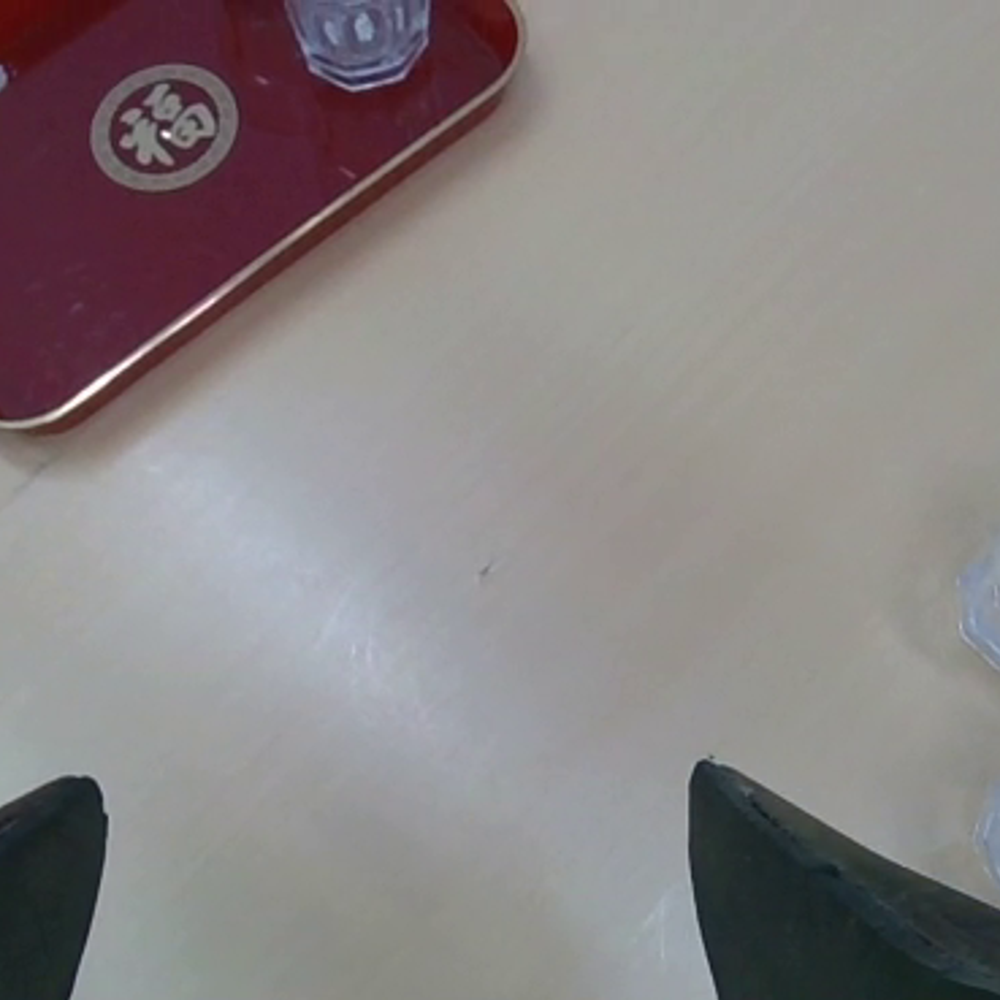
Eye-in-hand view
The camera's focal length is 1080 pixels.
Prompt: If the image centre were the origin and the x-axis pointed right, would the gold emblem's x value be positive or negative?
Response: negative

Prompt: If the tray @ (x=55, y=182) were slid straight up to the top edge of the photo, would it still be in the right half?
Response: no

